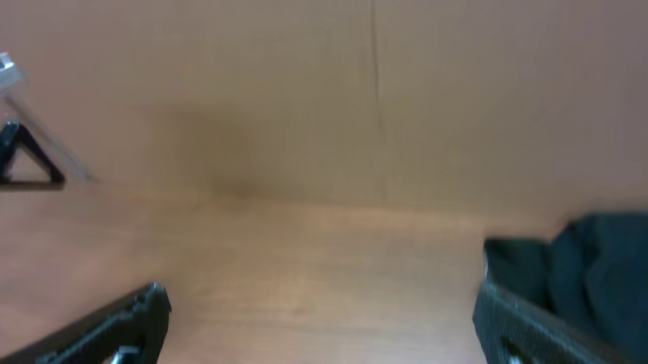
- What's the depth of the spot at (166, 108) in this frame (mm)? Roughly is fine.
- 671 millimetres
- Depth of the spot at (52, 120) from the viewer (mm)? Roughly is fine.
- 810 millimetres
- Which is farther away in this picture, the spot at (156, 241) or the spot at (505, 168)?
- the spot at (156, 241)
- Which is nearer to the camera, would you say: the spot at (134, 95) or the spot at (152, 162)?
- the spot at (134, 95)
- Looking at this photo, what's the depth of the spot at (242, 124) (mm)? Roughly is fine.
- 647 millimetres
